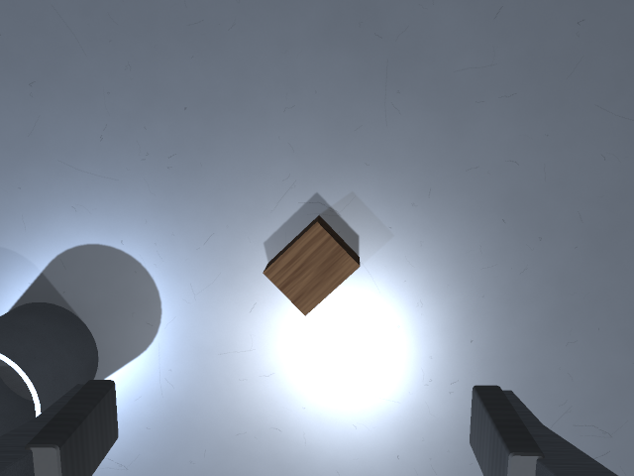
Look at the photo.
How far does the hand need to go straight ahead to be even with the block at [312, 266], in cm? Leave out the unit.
20.0

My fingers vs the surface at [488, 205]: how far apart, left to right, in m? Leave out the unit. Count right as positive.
0.109

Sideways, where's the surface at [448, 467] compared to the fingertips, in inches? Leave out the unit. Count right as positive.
3.6

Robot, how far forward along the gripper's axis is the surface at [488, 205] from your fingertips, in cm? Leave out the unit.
22.4

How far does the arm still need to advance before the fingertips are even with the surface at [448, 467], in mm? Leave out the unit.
226

